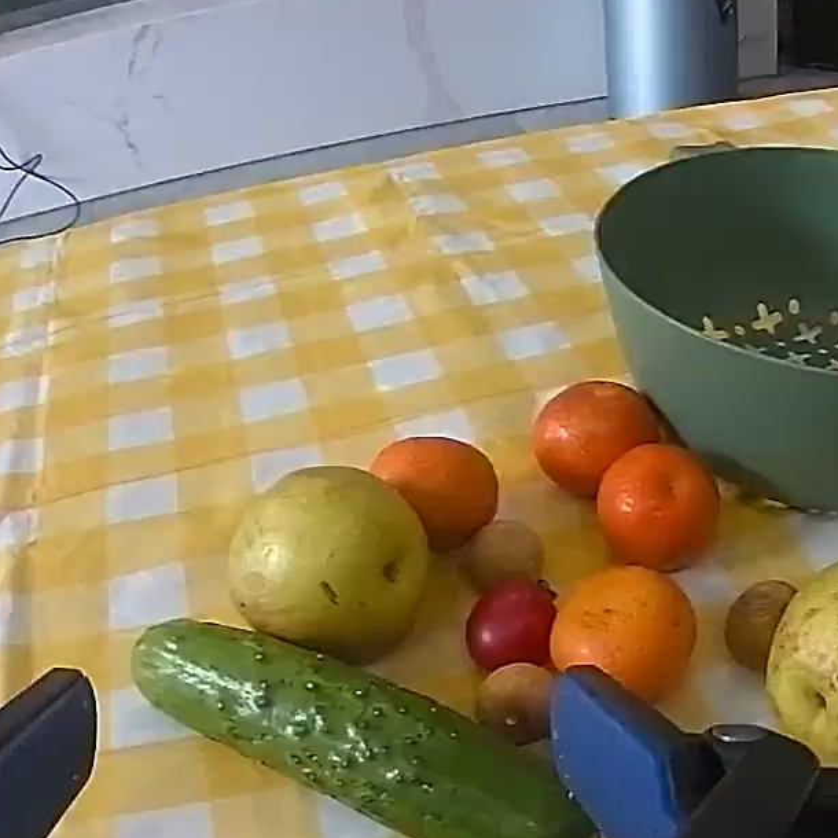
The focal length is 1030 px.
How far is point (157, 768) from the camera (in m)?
0.32
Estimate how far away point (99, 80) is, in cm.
173.3
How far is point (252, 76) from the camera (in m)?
1.78
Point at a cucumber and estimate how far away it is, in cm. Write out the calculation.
Pixel: (382, 749)
Opposite edges: (337, 798), (394, 684)
Size in the image = sqrt((394 - 337)^2 + (798 - 684)^2) = 127 px
Real size: about 3.6 cm
Distance = focal length * real size / size in the image = 1030 * 3.6 / 127 = 29.2 cm
